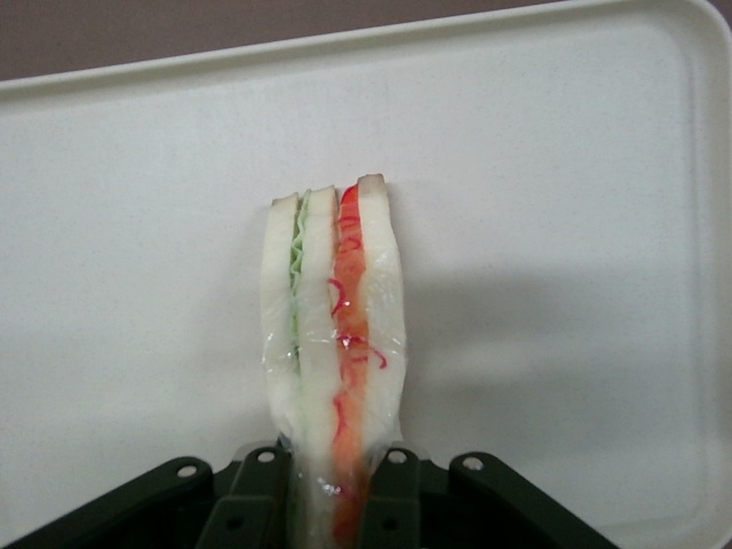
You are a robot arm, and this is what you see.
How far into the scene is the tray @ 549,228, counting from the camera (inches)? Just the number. 8.1
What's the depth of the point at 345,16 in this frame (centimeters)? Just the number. 19.4
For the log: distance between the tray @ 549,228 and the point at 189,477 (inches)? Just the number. 6.9
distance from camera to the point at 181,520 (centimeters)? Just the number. 10.4
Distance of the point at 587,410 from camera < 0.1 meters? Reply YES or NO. NO.
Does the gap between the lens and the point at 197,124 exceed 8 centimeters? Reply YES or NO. YES.
